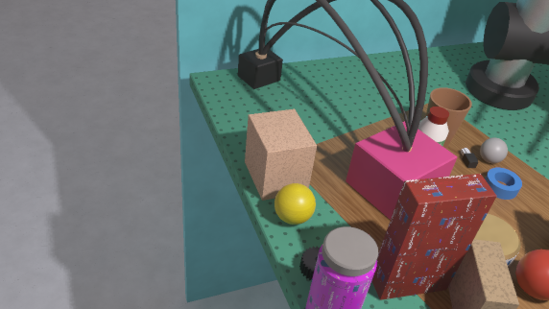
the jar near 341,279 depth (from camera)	534 millimeters
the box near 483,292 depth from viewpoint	566 millimeters
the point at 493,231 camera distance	709 millimeters
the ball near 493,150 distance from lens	853 millimeters
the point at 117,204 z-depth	1807 millimeters
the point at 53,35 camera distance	2614 millimeters
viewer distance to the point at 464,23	1219 millimeters
